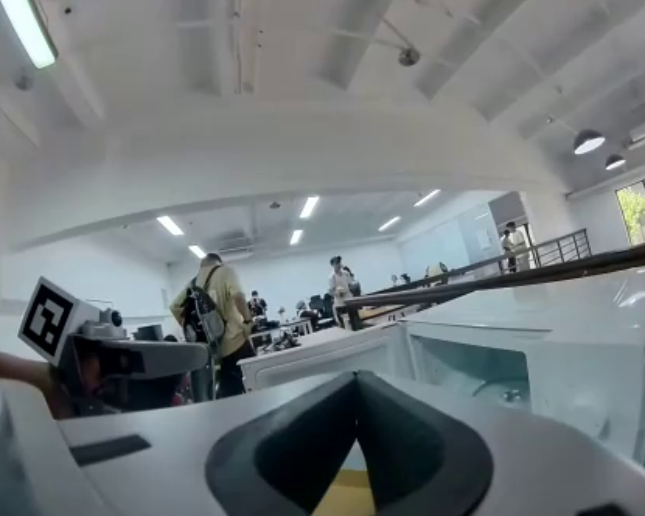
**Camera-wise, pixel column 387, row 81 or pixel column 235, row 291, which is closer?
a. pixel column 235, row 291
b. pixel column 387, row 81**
a

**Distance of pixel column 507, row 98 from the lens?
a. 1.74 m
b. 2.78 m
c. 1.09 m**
b

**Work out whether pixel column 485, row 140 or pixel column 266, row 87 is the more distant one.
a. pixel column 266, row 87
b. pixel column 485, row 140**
b

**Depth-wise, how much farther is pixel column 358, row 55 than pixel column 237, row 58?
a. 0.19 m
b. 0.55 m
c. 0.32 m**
c

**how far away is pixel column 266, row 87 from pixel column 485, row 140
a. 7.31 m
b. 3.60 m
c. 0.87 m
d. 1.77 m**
b

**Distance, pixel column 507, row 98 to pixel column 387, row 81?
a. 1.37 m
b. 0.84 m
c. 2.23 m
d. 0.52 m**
c

